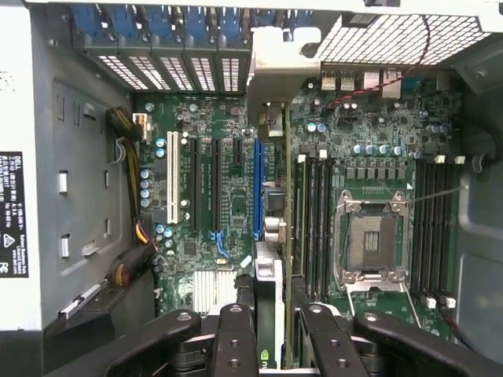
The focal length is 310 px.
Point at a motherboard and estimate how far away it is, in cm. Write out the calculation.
Location: (214, 181)
Edge pixels: (141, 184), (455, 209)
Span in the image = √((455 - 141)² + (209 - 184)²) = 315 px
True span ≈ 31.8 cm
Depth = focal length × true span / span in the image = 310 × 31.8 / 315 = 31.3 cm
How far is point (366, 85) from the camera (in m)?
0.278
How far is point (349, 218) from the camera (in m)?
0.310
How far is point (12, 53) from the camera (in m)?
0.150
